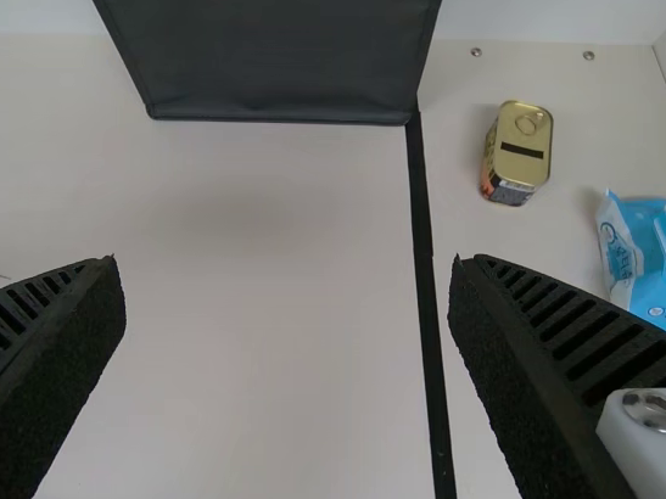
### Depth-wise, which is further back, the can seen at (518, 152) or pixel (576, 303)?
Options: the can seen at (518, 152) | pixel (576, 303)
the can seen at (518, 152)

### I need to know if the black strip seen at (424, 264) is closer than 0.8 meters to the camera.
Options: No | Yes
Yes

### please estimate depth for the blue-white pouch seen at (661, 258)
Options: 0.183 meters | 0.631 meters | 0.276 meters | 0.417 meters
0.417 meters

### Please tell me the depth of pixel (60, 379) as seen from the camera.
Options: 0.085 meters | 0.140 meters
0.085 meters

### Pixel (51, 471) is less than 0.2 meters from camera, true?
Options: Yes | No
No

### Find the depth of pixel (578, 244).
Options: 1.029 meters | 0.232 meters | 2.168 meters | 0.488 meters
0.488 meters

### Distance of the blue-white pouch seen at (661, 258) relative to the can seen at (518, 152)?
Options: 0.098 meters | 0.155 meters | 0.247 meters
0.155 meters

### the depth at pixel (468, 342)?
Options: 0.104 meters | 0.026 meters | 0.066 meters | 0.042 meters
0.104 meters

